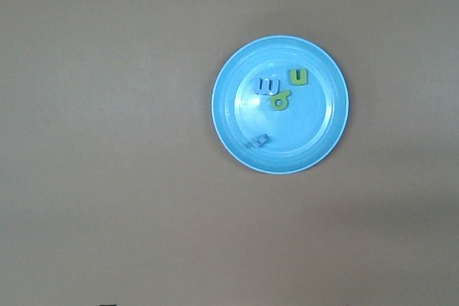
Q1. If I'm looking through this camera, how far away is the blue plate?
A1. 57.5 cm.

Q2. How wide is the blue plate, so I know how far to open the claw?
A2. 20.0 cm.

